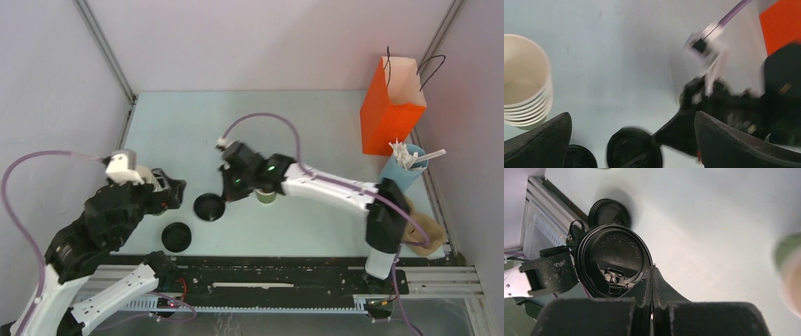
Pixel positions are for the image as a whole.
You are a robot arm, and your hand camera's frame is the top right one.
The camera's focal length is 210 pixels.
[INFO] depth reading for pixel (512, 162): 7.2 cm
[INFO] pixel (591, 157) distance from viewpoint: 38.2 cm
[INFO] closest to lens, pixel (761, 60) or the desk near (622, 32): the desk near (622, 32)
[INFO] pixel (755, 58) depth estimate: 73.9 cm
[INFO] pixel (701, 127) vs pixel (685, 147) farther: pixel (685, 147)
